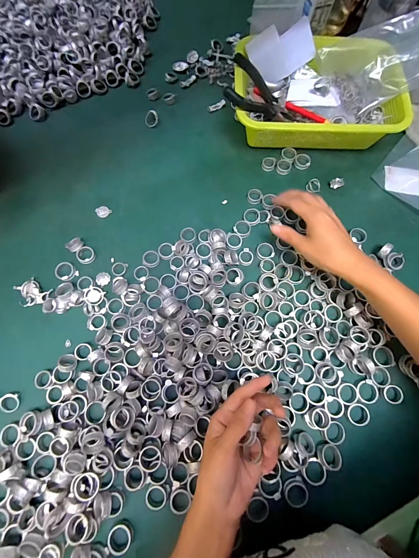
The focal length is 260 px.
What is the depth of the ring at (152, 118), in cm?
46.6
